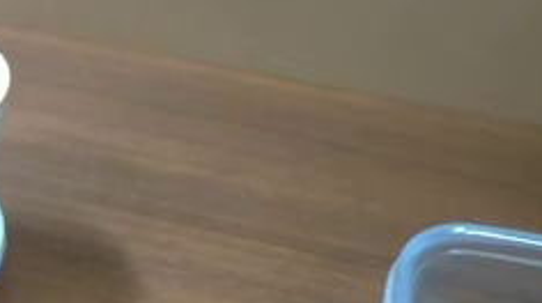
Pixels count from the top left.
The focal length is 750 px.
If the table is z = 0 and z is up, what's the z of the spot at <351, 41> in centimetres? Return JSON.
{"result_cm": 4.2}
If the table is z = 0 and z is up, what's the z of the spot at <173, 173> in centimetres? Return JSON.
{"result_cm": 0.0}
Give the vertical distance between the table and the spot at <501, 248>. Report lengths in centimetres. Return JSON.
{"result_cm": 7.0}
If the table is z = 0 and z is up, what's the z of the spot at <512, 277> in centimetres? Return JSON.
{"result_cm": 5.7}
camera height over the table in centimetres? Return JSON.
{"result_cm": 26.4}
